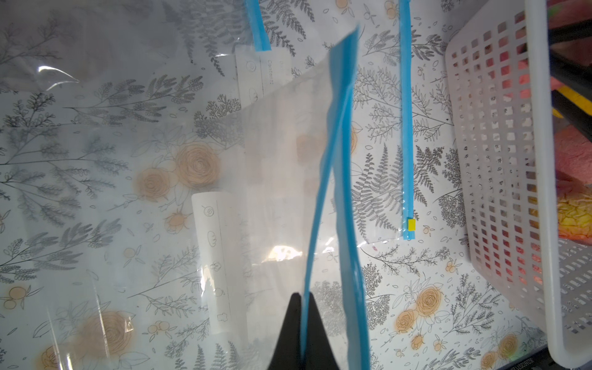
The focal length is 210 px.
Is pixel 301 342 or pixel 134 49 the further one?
pixel 134 49

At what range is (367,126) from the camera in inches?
9.13

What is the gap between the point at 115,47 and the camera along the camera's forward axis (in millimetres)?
174

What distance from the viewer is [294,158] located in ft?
0.700

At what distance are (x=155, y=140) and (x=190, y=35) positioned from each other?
93 millimetres

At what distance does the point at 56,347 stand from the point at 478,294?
0.490 metres

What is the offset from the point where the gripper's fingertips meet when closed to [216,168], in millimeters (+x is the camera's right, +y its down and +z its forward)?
(-80, -64, 107)

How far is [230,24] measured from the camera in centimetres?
19.1

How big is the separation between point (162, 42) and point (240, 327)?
10.66 inches

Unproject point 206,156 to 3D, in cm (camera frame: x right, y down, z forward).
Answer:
(-8.9, -2.4, 19.9)

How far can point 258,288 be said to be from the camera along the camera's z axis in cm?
22.4

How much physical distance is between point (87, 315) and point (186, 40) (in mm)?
252

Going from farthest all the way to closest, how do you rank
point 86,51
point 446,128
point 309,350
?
1. point 446,128
2. point 86,51
3. point 309,350

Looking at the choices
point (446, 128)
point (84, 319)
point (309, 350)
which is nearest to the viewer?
point (309, 350)

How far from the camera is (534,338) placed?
1.098 ft

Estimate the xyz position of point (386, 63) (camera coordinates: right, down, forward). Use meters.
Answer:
(0.097, -0.124, 0.229)

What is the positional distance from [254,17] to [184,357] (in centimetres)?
32.4

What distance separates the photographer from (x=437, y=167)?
0.848 ft

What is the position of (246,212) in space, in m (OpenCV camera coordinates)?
(-0.053, 0.028, 0.213)

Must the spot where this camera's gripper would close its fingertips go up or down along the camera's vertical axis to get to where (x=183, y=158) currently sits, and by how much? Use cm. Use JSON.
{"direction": "up", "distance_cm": 7.3}

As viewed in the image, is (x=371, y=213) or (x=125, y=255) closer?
(x=125, y=255)

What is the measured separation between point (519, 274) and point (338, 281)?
0.181 metres

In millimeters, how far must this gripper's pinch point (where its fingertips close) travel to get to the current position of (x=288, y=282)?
143

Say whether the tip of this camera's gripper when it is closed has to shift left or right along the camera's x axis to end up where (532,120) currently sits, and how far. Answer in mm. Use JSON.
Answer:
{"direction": "right", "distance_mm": 181}

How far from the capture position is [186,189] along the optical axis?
198 millimetres

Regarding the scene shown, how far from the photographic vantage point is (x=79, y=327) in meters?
0.191

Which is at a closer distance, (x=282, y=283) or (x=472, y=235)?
(x=282, y=283)
